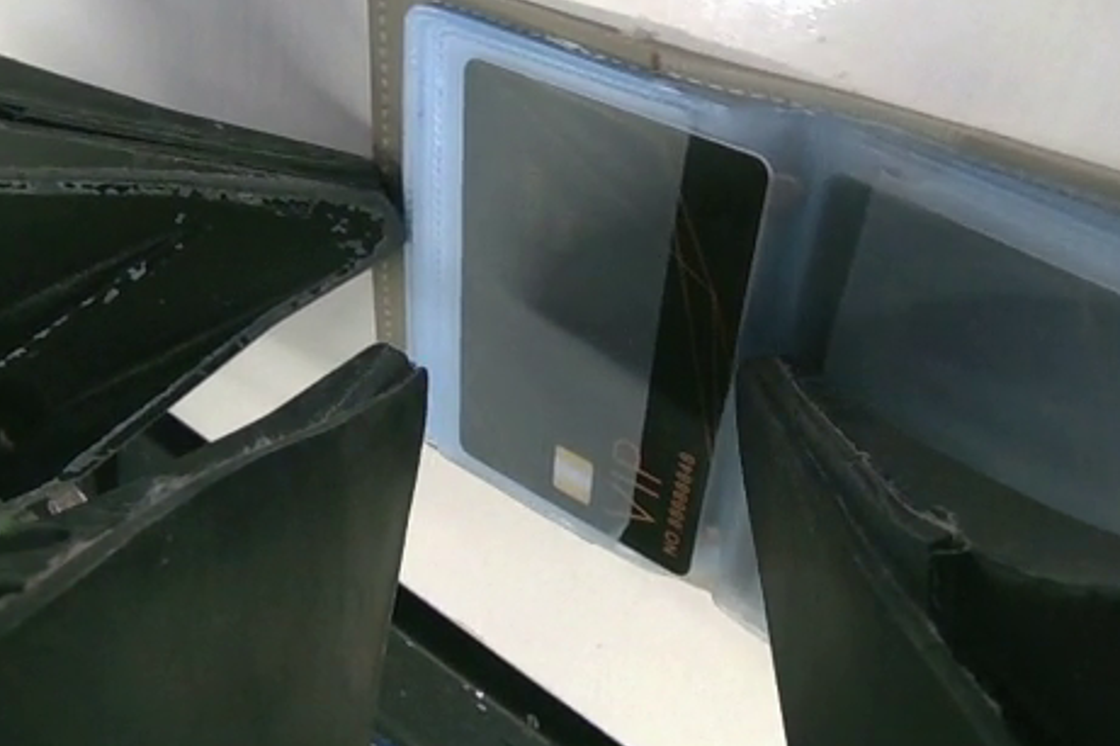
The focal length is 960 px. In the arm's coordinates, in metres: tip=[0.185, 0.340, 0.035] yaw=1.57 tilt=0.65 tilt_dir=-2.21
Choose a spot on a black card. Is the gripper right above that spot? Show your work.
Black card: pixel (611, 222)
Where the gripper would land: (616, 336)
Gap right in the image ~ -0.001 m
Gap up in the image ~ 0.021 m
Image right, in the arm's axes = (cos(yaw), sin(yaw)) = (cos(1.57), sin(1.57)) = (0.001, 1.000)
Image up, in the arm's axes = (-sin(yaw), cos(yaw)) = (-1.000, 0.001)
Move = gap right * image right + gap up * image up = -0.001 * (0.001, 1.000) + 0.021 * (-1.000, 0.001) = (-0.021, -0.001) m
New position = tip + move = (0.185, 0.340) + (-0.021, -0.001) = (0.164, 0.339) m
Distance to move = sqrt((-0.021)**2 + (-0.001)**2) = 0.021 m
Lined up (within 0.02 m)? 0.021 >= 0.02, so no
